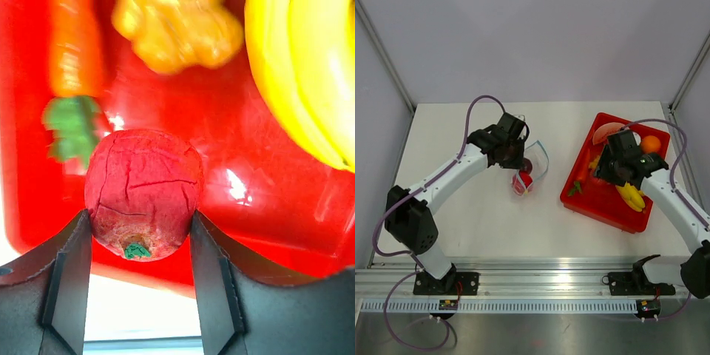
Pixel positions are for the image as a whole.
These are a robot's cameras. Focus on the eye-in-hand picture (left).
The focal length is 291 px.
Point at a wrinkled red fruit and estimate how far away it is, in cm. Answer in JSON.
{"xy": [142, 186], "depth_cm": 12.3}
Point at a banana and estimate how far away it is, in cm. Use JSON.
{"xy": [313, 82], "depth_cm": 15.2}
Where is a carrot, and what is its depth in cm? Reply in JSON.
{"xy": [77, 60], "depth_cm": 19.6}
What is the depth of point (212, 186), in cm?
25.4
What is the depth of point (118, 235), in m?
0.11
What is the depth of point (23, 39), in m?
0.18
